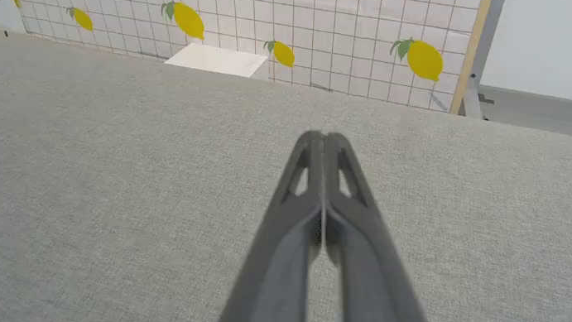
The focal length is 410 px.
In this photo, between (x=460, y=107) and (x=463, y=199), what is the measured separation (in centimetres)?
69.1

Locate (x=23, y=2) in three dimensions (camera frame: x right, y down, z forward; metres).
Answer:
(-0.770, -0.465, 1.175)

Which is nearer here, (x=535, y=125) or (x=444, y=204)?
(x=444, y=204)

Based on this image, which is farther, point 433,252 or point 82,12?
point 82,12

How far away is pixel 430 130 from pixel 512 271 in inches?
6.65

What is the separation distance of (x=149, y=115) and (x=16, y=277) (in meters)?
0.181

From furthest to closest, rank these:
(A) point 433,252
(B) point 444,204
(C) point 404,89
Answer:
(C) point 404,89, (B) point 444,204, (A) point 433,252

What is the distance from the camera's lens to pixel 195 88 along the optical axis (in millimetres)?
454

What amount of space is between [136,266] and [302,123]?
195 millimetres

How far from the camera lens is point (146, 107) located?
1.364ft

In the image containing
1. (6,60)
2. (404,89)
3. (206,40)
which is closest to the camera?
(6,60)

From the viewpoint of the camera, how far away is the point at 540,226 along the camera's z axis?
303mm

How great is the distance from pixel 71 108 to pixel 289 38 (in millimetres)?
640

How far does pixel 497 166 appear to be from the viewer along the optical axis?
0.360 m

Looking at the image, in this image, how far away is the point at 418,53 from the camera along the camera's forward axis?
2.865 ft

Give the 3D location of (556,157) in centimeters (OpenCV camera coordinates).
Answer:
(25.8, -0.2, 37.8)

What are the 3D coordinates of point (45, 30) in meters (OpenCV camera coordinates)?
(-0.723, -0.392, 1.216)

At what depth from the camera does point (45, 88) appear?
440 millimetres

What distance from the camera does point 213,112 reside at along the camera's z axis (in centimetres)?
41.2

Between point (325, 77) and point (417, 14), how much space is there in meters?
0.268

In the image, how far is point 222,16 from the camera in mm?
984

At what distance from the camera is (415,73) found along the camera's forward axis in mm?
906

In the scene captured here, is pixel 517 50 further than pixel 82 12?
No
